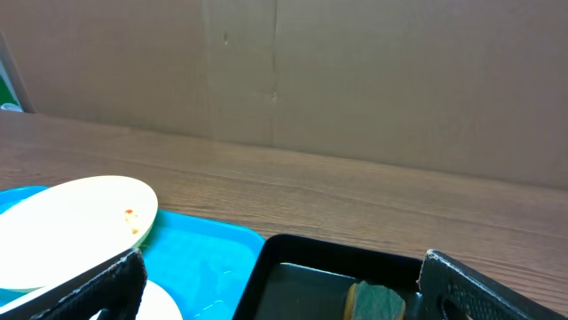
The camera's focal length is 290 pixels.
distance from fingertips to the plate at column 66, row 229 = 39.4 centimeters
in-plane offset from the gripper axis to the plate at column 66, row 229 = left: 28.0 centimeters, then down: 16.5 centimeters
